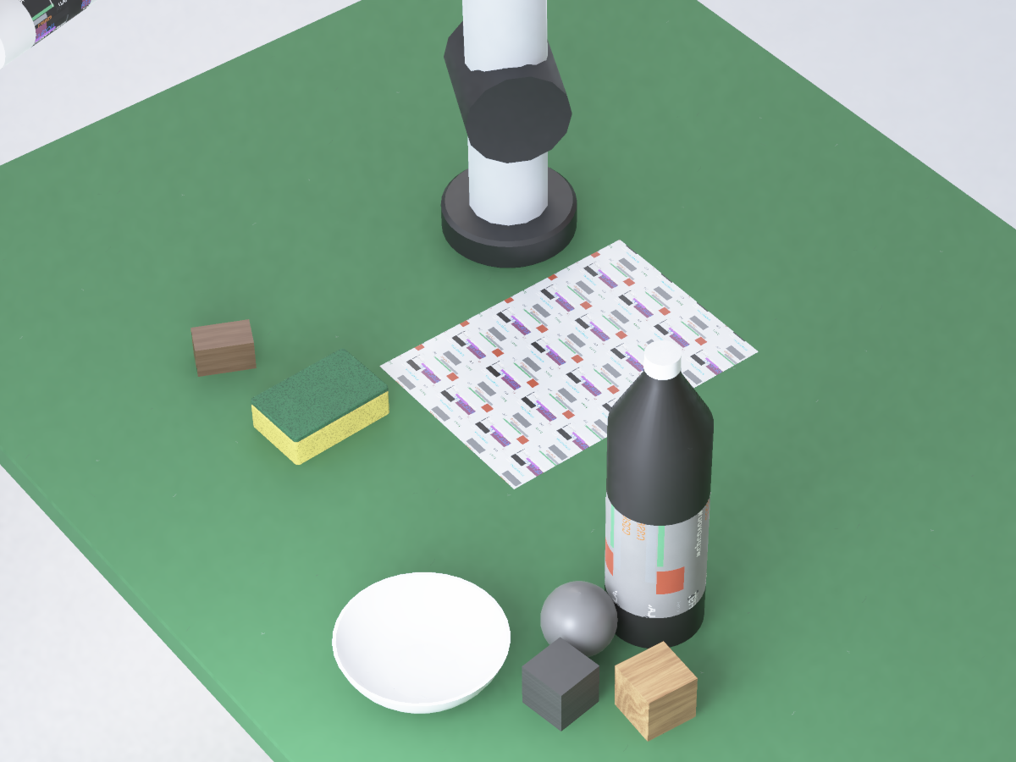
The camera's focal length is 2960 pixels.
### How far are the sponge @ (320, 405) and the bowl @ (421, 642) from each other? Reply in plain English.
0.28 metres or so.

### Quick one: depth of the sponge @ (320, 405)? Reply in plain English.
I'd estimate 2.74 metres.

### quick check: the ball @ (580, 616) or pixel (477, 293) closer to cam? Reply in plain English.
The ball @ (580, 616), by the look of it.

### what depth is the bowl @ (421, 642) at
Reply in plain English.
Around 2.57 metres.

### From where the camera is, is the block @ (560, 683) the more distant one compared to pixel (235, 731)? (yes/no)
No

